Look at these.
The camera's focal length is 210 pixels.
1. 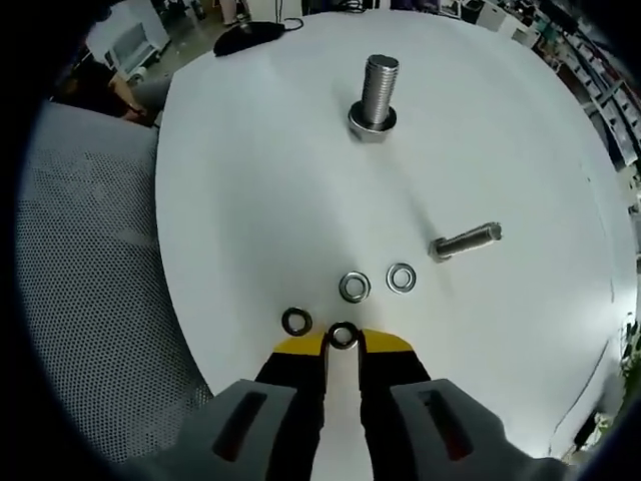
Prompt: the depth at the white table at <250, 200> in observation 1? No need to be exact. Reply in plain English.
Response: About 6 inches from the camera.

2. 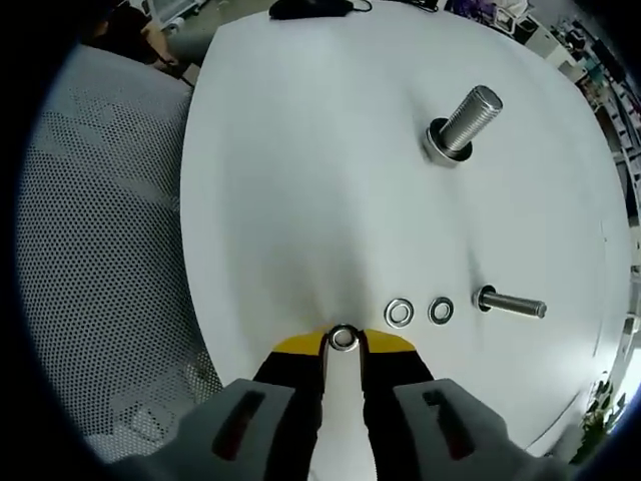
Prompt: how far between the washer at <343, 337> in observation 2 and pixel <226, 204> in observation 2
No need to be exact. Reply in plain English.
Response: Straight line: 5 inches.

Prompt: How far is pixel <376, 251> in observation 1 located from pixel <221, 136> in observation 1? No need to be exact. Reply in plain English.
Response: Close to 7 inches.

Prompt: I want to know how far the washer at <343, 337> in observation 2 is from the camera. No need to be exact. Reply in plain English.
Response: 5 inches or so.

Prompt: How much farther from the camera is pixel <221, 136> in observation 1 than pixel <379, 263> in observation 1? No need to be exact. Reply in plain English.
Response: 1 inch behind.

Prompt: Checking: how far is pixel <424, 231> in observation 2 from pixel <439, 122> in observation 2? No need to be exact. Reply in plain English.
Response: The distance is about 3 inches.

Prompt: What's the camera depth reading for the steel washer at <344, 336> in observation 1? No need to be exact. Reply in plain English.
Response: Somewhere near 5 inches.

